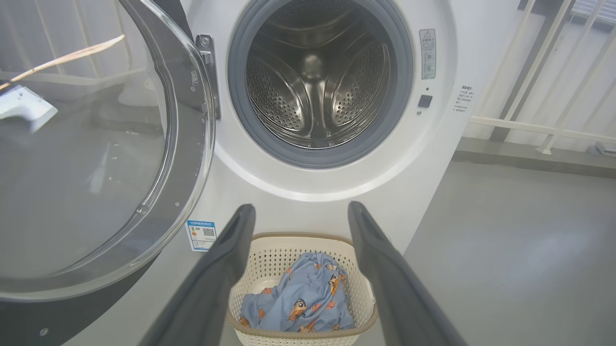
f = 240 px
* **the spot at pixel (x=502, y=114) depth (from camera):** 54.1 in.
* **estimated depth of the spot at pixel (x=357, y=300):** 19.8 in.
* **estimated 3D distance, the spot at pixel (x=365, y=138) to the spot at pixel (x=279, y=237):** 11.5 in.
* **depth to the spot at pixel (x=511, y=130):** 56.7 in.
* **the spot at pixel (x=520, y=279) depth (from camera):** 25.8 in.
